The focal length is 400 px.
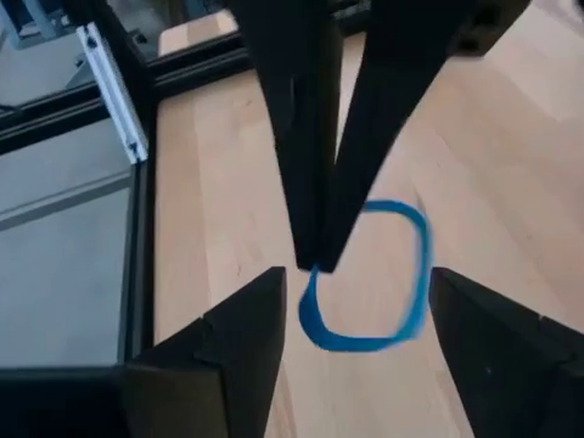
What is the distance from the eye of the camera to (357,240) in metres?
0.315

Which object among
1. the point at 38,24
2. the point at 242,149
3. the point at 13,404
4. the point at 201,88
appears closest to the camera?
the point at 13,404

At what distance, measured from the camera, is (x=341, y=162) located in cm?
9.5

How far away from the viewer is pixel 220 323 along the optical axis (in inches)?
2.82

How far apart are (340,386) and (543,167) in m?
0.238

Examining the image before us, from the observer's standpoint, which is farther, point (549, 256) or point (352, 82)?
point (352, 82)

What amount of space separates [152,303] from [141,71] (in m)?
0.305

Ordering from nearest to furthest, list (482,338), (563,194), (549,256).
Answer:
(482,338) < (549,256) < (563,194)

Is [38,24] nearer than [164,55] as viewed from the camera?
No

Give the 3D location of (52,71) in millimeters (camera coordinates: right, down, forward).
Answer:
(-1475, -918, 2570)

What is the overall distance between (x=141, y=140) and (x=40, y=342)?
4.146 ft

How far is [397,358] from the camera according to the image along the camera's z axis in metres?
0.254

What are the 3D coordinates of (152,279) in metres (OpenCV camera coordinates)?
(-0.119, 0.052, 0.353)

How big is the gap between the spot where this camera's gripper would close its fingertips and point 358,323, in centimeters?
17.8

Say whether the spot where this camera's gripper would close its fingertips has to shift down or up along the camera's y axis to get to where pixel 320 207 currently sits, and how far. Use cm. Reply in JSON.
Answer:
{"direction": "up", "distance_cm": 2.1}

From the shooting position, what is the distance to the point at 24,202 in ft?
6.246

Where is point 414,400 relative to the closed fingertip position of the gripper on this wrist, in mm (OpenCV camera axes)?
(55, 94, 128)

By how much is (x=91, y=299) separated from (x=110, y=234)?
284mm

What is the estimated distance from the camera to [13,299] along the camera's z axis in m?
1.549

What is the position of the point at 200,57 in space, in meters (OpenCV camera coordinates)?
(-0.118, -0.210, 0.525)

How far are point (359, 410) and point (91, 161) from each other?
2024mm

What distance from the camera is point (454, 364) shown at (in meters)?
0.089

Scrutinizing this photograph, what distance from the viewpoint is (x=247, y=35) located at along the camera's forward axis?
9.0 cm

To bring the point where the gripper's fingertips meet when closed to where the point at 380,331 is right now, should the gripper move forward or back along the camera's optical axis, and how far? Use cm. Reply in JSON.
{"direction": "forward", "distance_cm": 16.0}

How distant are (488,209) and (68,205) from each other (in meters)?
1.875

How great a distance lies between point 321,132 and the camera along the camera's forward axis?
3.81 inches

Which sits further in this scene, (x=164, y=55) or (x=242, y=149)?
(x=164, y=55)
